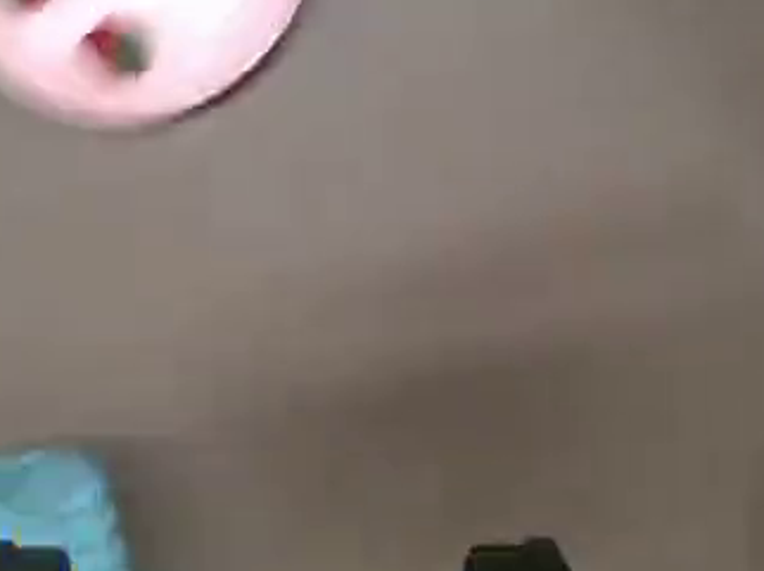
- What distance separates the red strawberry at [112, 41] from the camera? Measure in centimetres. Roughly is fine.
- 49 centimeters
